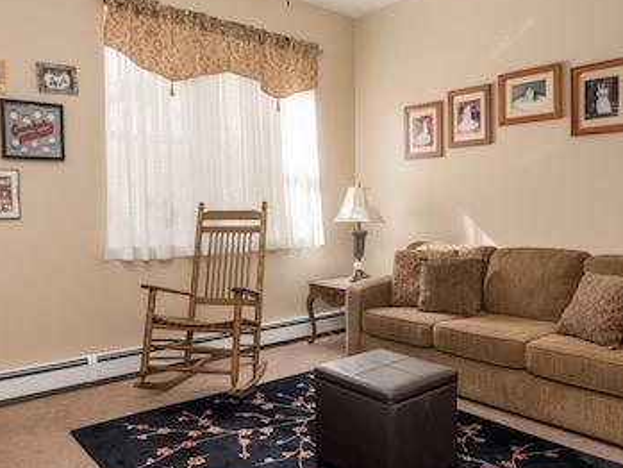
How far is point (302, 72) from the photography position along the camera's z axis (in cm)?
450

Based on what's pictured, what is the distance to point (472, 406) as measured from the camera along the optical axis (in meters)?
3.09

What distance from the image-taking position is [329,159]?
481cm

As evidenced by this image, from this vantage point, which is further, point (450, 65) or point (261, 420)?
point (450, 65)

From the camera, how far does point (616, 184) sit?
3304 mm

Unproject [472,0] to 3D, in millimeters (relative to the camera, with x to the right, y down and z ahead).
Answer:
(1188, -1725, 3972)

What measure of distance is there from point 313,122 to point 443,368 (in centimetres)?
282

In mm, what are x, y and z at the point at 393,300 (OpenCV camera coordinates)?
(567, 458, 3795)

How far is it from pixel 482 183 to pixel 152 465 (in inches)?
113

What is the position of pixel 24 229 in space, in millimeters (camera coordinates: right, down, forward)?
(-1690, -30, 3202)

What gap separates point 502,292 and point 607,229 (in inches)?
28.9

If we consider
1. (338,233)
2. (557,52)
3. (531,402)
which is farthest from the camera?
(338,233)

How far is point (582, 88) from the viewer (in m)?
3.40

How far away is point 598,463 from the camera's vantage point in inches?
93.9

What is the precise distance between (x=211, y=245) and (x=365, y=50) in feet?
7.72

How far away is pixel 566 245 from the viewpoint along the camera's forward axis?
140 inches

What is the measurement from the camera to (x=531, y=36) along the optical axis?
3648 millimetres

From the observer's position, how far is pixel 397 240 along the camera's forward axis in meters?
4.67

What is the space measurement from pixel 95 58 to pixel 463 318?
282 centimetres

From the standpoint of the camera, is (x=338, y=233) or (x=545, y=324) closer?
(x=545, y=324)

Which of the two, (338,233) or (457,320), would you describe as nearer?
(457,320)

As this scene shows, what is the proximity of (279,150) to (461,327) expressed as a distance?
6.82 feet

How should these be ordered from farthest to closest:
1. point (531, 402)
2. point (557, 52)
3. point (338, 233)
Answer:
point (338, 233) > point (557, 52) > point (531, 402)
